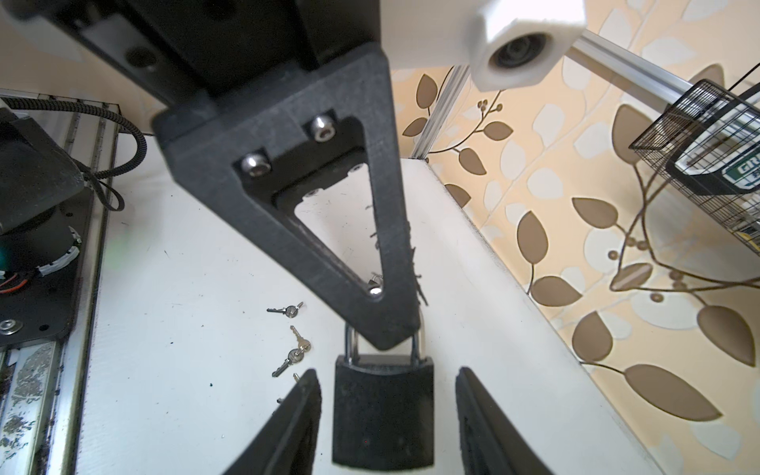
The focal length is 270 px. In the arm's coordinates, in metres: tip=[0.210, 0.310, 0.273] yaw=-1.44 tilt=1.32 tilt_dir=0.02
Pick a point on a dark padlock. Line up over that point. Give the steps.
Dark padlock: at (384, 384)
Going straight down, the gripper lands at: (386, 383)
Gap right in the picture ~ -0.007 m
Gap up in the picture ~ -0.006 m
Picture right, in the arm's axes = (cos(yaw), sin(yaw)) = (cos(-1.44), sin(-1.44)) = (0.130, -0.991)
Picture up, in the arm's axes = (-sin(yaw), cos(yaw)) = (0.991, 0.130)
Move = gap right * picture right + gap up * picture up = -0.007 * (0.130, -0.991) + (-0.006) * (0.991, 0.130) = (-0.007, 0.006) m
New position = tip + move = (0.210, 0.310) + (-0.007, 0.006) = (0.203, 0.316) m
Distance to move = sqrt((-0.007)**2 + 0.006**2) = 0.009 m
Lined up already (within 0.02 m)? 0.009 < 0.02, so yes
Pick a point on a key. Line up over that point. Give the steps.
Key: at (297, 353)
Going straight down, the gripper lands at: (386, 383)
Gap right in the picture ~ -0.009 m
Gap up in the picture ~ 0.115 m
Picture right, in the arm's axes = (cos(yaw), sin(yaw)) = (cos(-1.44), sin(-1.44)) = (0.130, -0.991)
Picture up, in the arm's axes = (-sin(yaw), cos(yaw)) = (0.991, 0.130)
Move = gap right * picture right + gap up * picture up = -0.009 * (0.130, -0.991) + 0.115 * (0.991, 0.130) = (0.113, 0.024) m
New position = tip + move = (0.210, 0.310) + (0.113, 0.024) = (0.323, 0.334) m
Distance to move = sqrt(0.113**2 + 0.024**2) = 0.116 m
Lined up already (within 0.02 m)? 0.116 >= 0.02, so no
